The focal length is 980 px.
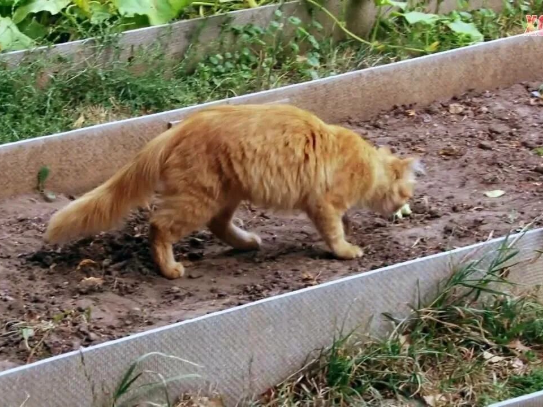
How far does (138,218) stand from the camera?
19.6ft

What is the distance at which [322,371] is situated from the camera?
4523 mm

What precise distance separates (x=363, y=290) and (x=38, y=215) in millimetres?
2292

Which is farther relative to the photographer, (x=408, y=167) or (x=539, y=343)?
(x=408, y=167)

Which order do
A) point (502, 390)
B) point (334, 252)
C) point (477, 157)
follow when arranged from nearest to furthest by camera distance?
point (502, 390), point (334, 252), point (477, 157)

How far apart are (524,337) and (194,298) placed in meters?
1.68

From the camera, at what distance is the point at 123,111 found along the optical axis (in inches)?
277

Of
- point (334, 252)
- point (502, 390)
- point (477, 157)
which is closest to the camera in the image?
point (502, 390)

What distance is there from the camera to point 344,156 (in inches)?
215

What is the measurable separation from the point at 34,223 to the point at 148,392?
1.99 meters

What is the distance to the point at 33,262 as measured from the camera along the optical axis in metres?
5.44

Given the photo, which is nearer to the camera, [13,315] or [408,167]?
[13,315]

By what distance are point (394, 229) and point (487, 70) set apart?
2332 millimetres

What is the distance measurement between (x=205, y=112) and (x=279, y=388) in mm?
1624

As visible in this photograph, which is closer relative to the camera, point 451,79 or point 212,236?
point 212,236

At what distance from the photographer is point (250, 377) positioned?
176 inches

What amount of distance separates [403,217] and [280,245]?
0.80m

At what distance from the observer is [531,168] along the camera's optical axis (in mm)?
6452

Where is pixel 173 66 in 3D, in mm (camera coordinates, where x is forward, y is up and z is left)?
(7542, 1051, 747)

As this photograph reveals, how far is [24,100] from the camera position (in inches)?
268

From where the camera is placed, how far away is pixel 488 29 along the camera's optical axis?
8.47 meters

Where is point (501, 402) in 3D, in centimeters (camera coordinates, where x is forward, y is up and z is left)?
(423, -86, -100)

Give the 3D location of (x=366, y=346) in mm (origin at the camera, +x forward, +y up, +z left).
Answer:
(4644, -679, -451)
